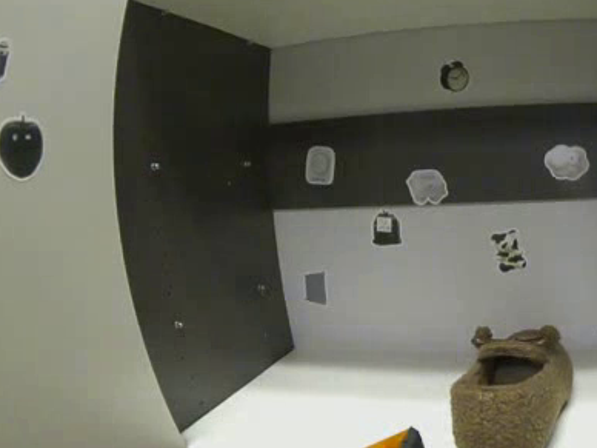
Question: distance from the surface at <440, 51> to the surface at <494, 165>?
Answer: approx 16.9 cm

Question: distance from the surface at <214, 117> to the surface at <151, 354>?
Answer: approx 28.6 cm

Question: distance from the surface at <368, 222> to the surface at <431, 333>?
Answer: approx 17.5 cm

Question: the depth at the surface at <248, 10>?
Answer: It's 47.3 cm away.

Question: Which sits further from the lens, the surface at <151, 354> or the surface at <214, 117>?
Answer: The farther one is the surface at <214, 117>.

